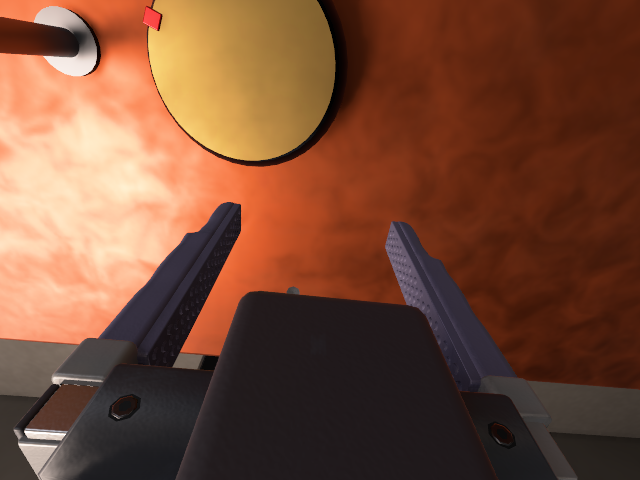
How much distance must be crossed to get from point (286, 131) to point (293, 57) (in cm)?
5.7

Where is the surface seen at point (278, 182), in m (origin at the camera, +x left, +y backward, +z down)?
(0.049, -0.362, -0.068)

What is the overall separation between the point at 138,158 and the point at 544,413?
40.1 cm

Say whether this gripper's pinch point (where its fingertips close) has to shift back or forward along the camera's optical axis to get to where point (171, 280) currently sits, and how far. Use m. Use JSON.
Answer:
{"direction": "back", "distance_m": 0.070}

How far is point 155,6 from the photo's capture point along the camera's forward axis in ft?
0.743

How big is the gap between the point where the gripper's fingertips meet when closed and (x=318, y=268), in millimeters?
257

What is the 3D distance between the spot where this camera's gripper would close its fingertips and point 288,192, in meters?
0.209

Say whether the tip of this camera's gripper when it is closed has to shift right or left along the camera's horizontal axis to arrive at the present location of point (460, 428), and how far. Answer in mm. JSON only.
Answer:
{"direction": "right", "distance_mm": 18}

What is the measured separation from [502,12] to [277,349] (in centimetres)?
37.7

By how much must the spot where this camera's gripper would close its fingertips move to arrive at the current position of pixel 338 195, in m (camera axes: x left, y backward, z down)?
(-0.025, -0.202, -0.046)

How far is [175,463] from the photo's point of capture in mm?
46

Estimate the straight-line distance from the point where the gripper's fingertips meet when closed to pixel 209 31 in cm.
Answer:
18.5

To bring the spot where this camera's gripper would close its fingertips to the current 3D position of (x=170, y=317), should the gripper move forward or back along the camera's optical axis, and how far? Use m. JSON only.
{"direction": "back", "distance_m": 0.083}

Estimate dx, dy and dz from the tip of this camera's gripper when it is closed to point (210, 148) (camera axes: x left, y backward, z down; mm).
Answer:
(97, -108, -75)

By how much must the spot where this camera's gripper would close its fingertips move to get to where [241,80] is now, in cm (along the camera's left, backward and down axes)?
(6.2, -8.2, -12.3)

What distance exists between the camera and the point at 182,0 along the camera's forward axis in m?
0.225

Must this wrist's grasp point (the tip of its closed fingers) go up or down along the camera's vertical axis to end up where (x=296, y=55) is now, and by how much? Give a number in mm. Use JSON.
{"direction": "up", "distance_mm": 138}

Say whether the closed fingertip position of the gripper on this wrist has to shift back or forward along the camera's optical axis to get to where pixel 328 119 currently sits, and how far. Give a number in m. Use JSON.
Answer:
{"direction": "forward", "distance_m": 0.112}

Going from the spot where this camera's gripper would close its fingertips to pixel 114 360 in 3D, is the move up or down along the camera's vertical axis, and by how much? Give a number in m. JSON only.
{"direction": "down", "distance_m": 0.035}

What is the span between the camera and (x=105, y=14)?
0.931 ft
